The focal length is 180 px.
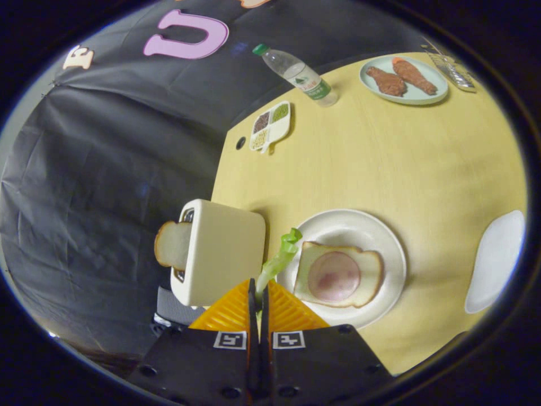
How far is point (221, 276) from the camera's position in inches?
11.53

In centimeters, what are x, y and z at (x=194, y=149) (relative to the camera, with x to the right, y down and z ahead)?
(-35.9, -29.8, 79.3)

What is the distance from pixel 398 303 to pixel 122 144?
1.019 meters

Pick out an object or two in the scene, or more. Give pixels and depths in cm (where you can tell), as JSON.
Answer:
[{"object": "leafy greens", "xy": [281, 259]}, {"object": "cream-coloured toaster", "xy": [221, 254], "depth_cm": 30.1}, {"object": "pale wooden tabletop", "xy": [404, 163], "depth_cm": 22.0}, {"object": "white tray", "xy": [495, 259]}, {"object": "pale green plate", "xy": [424, 97]}, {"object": "round white plate", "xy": [387, 237], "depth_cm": 20.1}]

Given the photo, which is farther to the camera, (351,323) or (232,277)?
(232,277)

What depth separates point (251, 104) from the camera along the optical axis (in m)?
0.656

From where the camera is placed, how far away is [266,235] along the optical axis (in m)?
0.389

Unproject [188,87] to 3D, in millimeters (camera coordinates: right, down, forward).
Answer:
(-317, -533, 543)

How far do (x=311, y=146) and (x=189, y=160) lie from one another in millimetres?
635

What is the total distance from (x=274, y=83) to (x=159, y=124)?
0.547 m

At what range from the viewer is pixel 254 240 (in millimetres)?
357

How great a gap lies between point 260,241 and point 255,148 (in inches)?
11.58

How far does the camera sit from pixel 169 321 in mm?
559

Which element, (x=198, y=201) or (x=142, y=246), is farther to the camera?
(x=142, y=246)

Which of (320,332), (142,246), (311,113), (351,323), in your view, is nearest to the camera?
(320,332)

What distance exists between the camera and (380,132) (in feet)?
0.852

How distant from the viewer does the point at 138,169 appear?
64.6cm

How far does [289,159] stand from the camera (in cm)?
40.3
